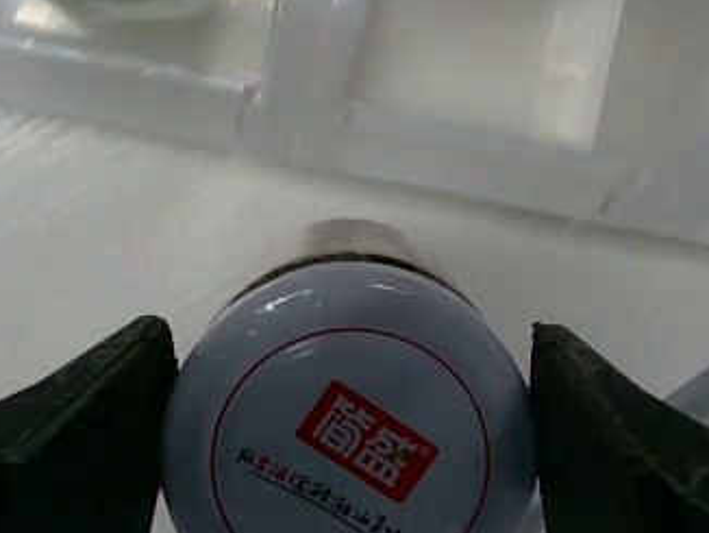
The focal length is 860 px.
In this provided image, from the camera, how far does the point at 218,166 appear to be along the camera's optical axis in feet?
0.959

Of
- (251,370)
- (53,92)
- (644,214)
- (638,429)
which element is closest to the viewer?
(638,429)

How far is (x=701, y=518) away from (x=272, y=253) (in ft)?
0.786

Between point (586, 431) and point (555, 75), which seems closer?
point (586, 431)

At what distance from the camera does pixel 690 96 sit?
24.8 centimetres

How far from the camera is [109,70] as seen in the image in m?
0.245

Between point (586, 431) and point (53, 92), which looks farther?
point (53, 92)

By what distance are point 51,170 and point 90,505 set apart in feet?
0.659

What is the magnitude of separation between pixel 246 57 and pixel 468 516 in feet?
0.635

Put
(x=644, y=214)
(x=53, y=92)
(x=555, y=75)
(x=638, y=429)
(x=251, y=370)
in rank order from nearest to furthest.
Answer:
(x=638, y=429) < (x=251, y=370) < (x=53, y=92) < (x=644, y=214) < (x=555, y=75)

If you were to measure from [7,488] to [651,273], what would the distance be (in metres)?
0.276

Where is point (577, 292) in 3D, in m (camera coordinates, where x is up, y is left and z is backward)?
(-0.010, -0.083, -0.315)

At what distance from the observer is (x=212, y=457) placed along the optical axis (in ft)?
0.424

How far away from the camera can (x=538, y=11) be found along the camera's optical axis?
29.7cm

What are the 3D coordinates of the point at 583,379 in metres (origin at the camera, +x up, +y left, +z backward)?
(-0.015, -0.030, -0.112)

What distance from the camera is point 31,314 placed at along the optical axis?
0.959ft

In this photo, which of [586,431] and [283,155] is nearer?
[586,431]

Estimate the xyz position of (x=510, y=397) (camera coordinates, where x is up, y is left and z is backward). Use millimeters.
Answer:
(-20, -24, -131)

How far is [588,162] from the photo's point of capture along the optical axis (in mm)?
266

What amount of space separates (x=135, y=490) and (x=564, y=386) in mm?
63

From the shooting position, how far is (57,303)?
29.3cm

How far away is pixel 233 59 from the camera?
28.3 centimetres
